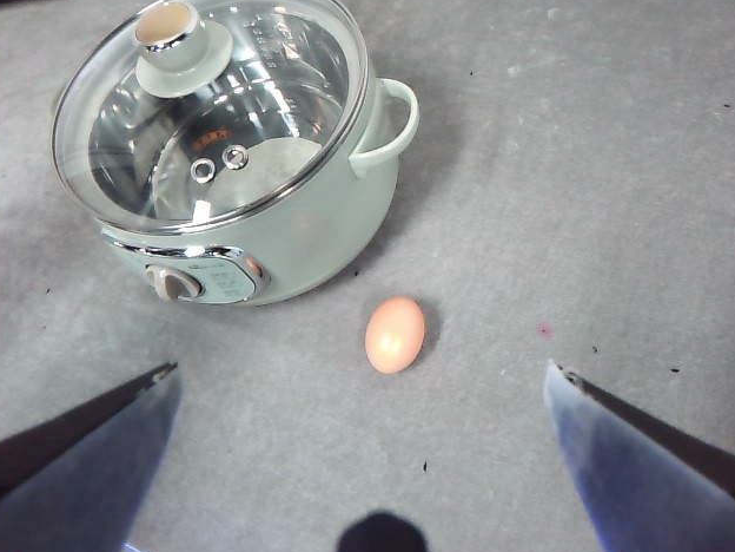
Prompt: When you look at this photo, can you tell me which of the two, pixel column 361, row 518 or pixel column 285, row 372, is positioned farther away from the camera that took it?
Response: pixel column 285, row 372

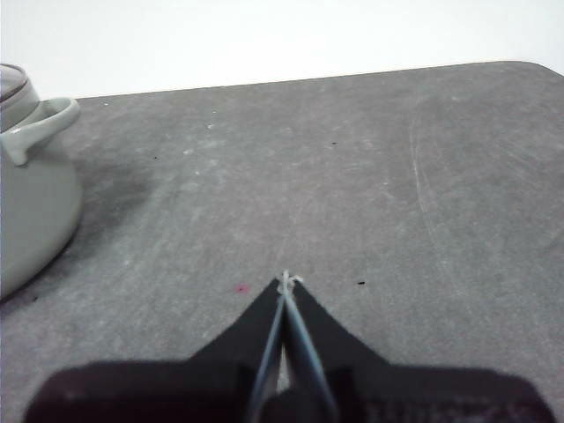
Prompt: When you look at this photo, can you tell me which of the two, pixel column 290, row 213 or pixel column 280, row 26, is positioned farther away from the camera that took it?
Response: pixel column 280, row 26

